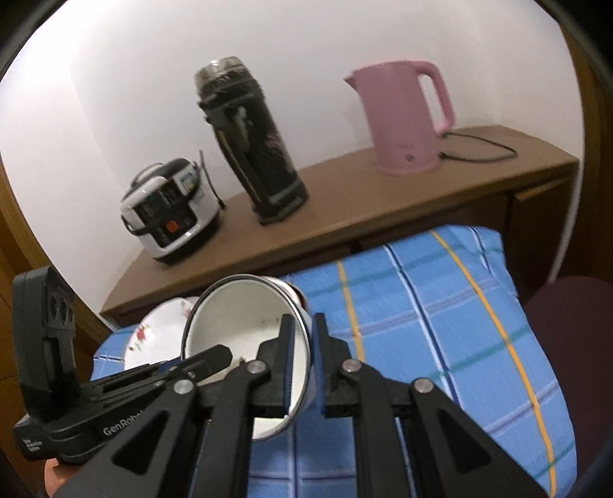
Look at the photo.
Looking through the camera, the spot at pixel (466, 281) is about 24 centimeters away.
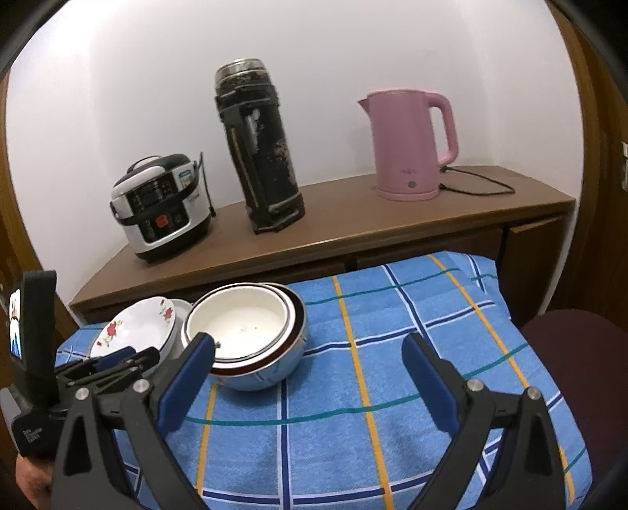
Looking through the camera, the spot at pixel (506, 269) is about 41 centimeters away.
